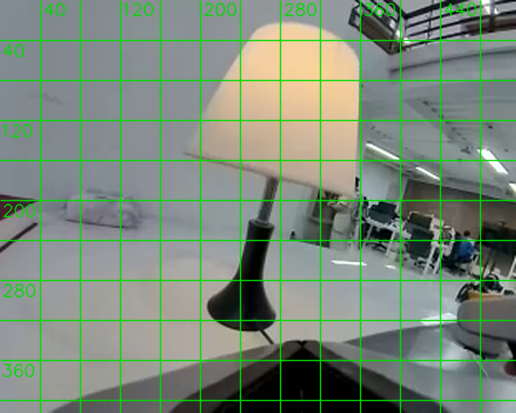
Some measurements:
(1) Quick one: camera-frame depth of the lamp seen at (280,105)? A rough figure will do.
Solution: Roughly 0.23 m.
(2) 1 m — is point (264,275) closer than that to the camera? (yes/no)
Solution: Yes
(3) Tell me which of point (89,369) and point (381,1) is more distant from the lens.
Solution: Point (381,1) is the farther one.
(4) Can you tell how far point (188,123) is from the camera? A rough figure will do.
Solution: The camera is 0.66 m from point (188,123).
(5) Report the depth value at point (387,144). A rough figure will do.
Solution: Roughly 4.54 m.
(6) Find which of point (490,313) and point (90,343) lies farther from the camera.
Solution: point (90,343)
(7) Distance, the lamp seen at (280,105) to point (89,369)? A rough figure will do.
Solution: Roughly 0.30 m in a straight line.
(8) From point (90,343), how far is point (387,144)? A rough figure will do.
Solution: Approximately 5.33 m.
